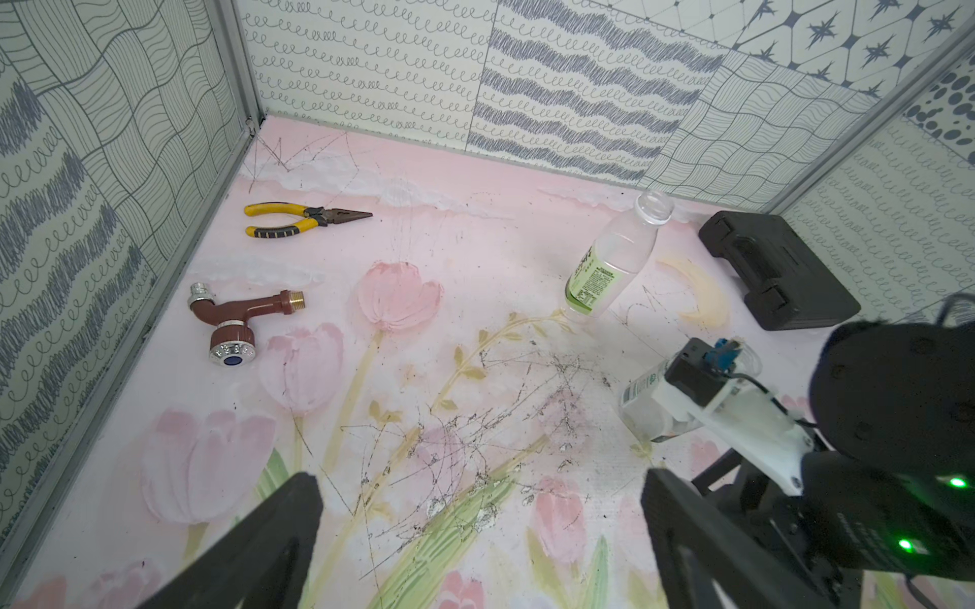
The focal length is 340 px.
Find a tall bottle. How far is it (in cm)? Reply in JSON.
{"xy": [617, 255], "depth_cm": 40.6}
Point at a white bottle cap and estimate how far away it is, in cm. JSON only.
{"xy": [655, 206], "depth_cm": 37.0}
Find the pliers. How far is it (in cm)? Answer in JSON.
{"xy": [320, 216], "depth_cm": 48.3}
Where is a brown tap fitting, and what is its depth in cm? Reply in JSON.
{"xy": [231, 339], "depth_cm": 33.8}
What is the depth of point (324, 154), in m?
0.57
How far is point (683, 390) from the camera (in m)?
0.24
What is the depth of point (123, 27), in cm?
35.1
